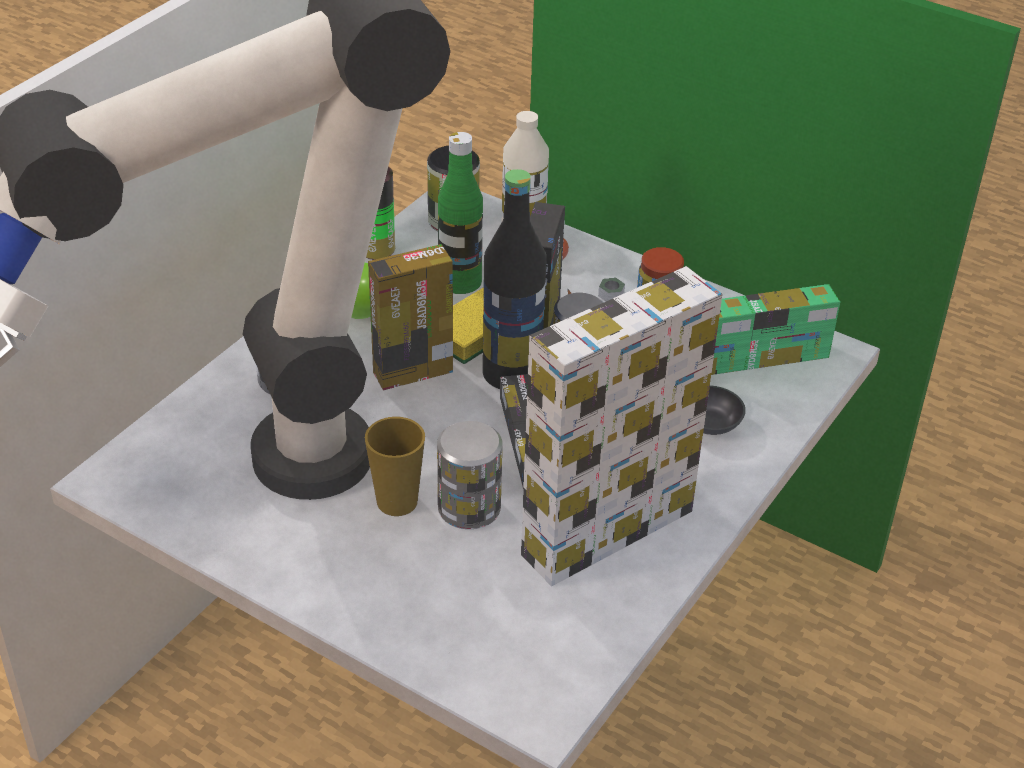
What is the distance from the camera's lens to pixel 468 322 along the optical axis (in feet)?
6.79

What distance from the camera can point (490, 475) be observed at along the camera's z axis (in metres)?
1.78

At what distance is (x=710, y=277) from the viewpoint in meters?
2.54

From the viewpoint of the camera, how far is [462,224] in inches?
82.29

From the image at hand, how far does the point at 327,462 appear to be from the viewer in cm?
186.0

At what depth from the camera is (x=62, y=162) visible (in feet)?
5.14

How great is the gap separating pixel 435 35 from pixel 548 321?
0.57 m

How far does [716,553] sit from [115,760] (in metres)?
1.07

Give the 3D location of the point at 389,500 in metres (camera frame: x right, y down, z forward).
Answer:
(-0.141, 0.134, 1.825)

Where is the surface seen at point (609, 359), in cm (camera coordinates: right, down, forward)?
(9.8, -2.5, 159.4)

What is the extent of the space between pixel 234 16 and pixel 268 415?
555 mm

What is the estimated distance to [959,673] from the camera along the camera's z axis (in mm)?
2534

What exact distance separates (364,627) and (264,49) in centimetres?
62.1

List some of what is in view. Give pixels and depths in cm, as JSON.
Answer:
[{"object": "box", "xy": [616, 422], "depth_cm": 166.3}, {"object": "can", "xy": [469, 474], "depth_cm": 176.8}]

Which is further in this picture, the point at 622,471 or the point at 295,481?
the point at 295,481

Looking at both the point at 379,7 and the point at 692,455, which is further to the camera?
the point at 692,455

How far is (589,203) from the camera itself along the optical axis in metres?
2.60

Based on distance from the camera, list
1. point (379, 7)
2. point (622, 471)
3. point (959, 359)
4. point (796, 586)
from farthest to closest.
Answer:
1. point (959, 359)
2. point (796, 586)
3. point (622, 471)
4. point (379, 7)
